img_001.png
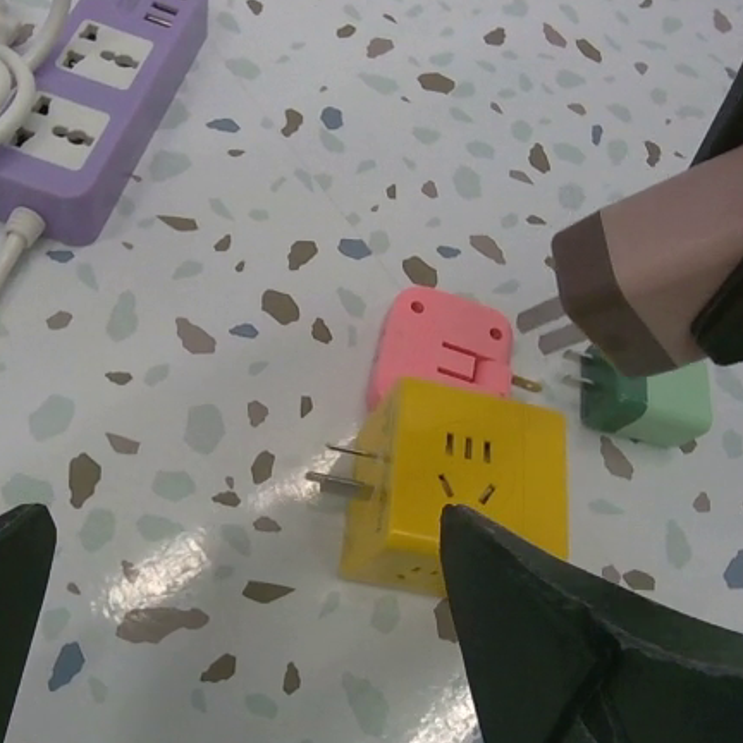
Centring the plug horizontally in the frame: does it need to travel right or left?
Left.

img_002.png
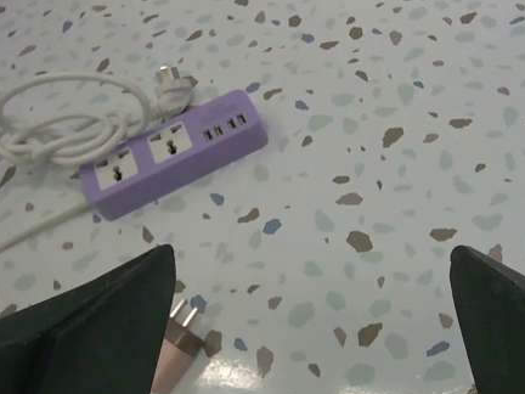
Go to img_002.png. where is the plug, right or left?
Left.

